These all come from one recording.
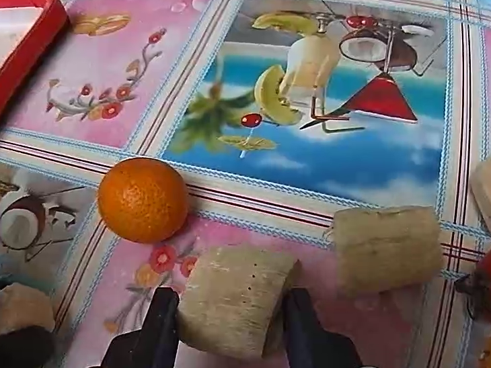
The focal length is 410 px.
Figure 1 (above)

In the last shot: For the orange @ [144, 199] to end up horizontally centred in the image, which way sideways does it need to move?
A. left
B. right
B.
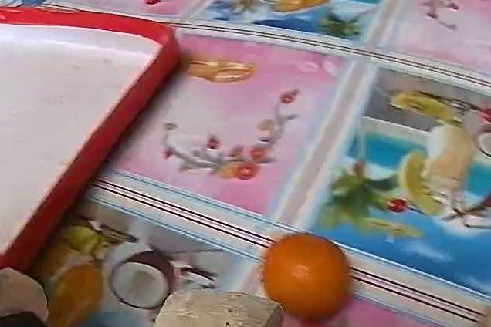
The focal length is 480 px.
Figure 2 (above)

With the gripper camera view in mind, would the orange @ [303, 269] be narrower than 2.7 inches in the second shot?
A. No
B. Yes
B.
